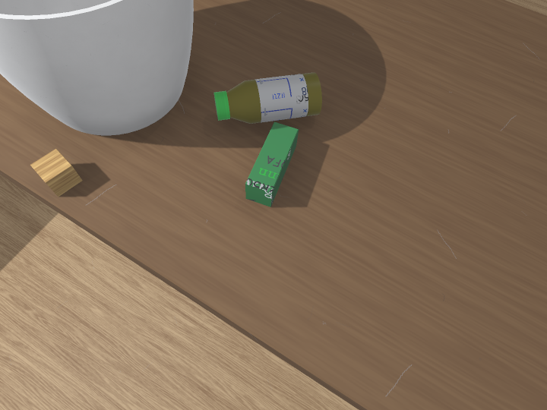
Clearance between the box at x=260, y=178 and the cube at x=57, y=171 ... 16.8cm
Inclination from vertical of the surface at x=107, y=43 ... 3 deg
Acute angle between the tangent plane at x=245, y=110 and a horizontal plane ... 67 deg
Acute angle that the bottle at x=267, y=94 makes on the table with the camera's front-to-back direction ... 74 deg
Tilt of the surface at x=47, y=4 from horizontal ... 78 deg
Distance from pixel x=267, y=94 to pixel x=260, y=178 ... 9.6cm
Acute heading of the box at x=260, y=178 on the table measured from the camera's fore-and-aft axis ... 16 deg
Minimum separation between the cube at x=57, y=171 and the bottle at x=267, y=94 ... 15.2cm
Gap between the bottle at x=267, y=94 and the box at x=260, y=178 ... 1.4cm
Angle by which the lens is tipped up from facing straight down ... 28 deg
